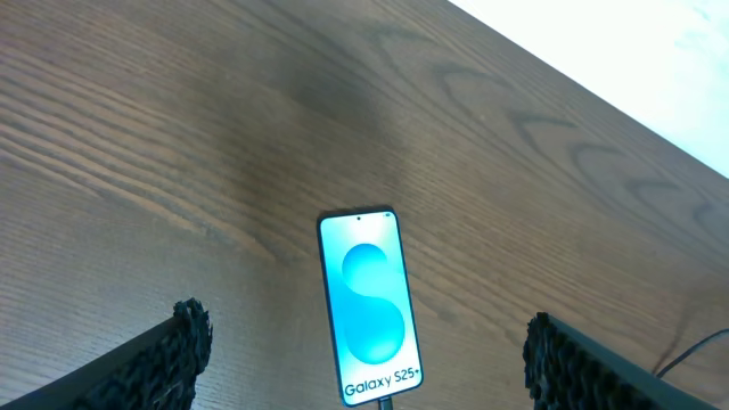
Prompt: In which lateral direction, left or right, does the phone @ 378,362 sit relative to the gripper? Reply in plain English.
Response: The side of the gripper that the phone @ 378,362 is on is the right.

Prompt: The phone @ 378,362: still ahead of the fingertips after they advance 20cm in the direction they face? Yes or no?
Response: No

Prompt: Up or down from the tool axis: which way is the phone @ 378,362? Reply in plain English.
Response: To aim directly at the phone @ 378,362, the end effector must shift, in its own frame, down.

